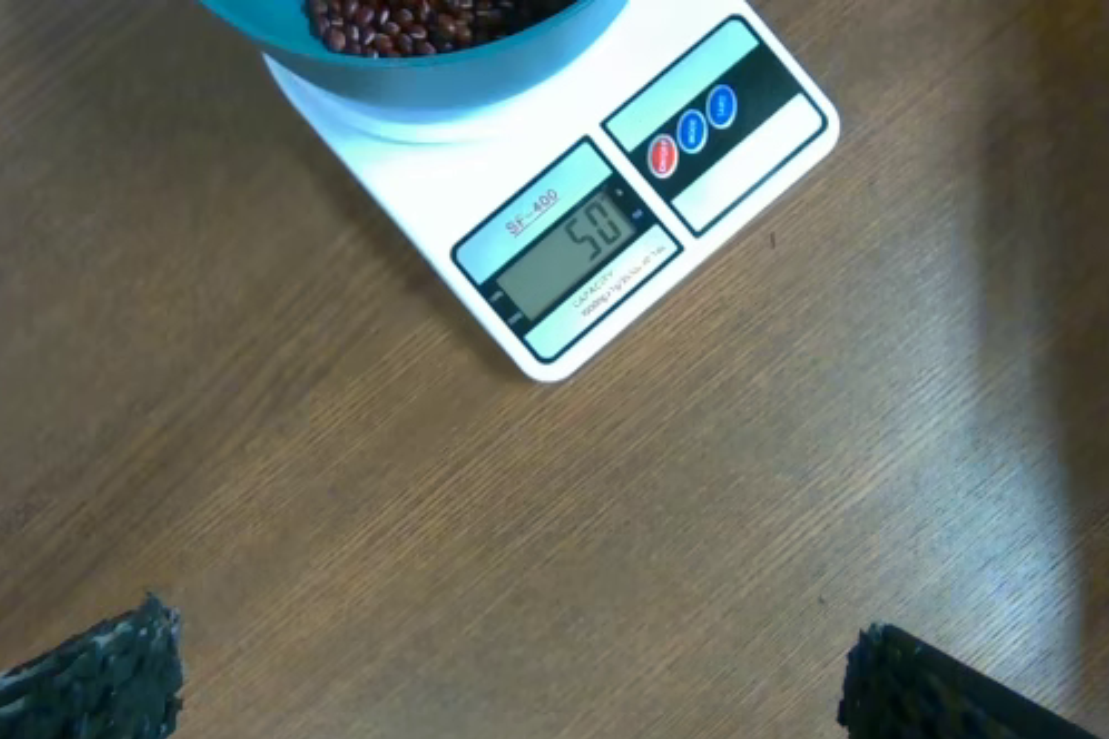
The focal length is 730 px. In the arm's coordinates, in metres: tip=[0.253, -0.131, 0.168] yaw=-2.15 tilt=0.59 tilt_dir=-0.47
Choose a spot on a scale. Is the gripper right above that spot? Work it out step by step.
Scale: at (586, 250)
Spot straight below the gripper: (555, 553)
Gap right in the picture ~ 0.012 m
Gap up in the picture ~ 0.110 m
Picture right, in the arm's axes = (cos(yaw), sin(yaw)) = (cos(-2.15), sin(-2.15)) = (-0.547, -0.837)
Picture up, in the arm's axes = (-sin(yaw), cos(yaw)) = (0.837, -0.547)
Move = gap right * picture right + gap up * picture up = 0.012 * (-0.547, -0.837) + 0.110 * (0.837, -0.547) = (0.086, -0.070) m
Goal = tip + move = (0.253, -0.131) + (0.086, -0.070) = (0.339, -0.201) m
Distance to move = sqrt(0.086**2 + (-0.070)**2) = 0.111 m
Lined up (within 0.02 m)? 0.111 >= 0.02, so no
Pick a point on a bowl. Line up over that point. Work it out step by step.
Bowl: at (413, 63)
Spot straight below the gripper: (555, 553)
Gap right in the picture ~ -0.035 m
Gap up in the picture ~ 0.131 m
Picture right, in the arm's axes = (cos(yaw), sin(yaw)) = (cos(-2.15), sin(-2.15)) = (-0.547, -0.837)
Picture up, in the arm's axes = (-sin(yaw), cos(yaw)) = (0.837, -0.547)
Move = gap right * picture right + gap up * picture up = -0.035 * (-0.547, -0.837) + 0.131 * (0.837, -0.547) = (0.129, -0.042) m
Goal = tip + move = (0.253, -0.131) + (0.129, -0.042) = (0.382, -0.173) m
Distance to move = sqrt(0.129**2 + (-0.042)**2) = 0.136 m
Lined up to begin with (within 0.02 m)? 0.136 >= 0.02, so no
